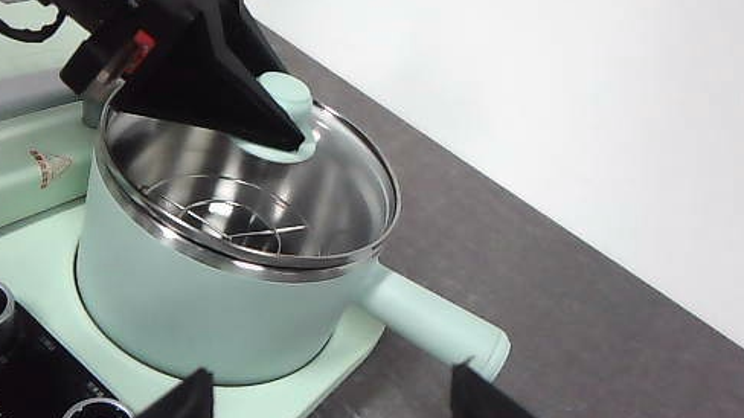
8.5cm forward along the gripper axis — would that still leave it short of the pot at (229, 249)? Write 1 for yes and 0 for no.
1
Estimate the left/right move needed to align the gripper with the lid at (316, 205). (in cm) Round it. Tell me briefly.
Should be 1cm left.
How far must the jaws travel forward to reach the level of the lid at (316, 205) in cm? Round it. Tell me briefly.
Still 27cm.
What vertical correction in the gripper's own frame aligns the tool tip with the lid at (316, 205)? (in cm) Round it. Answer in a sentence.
The gripper should go 6cm down.
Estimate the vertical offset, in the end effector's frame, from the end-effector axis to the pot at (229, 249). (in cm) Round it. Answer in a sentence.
Move the gripper 4cm down.
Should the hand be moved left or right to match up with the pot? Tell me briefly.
Left, no doubt.
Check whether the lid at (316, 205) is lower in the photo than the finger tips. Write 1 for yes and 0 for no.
0.
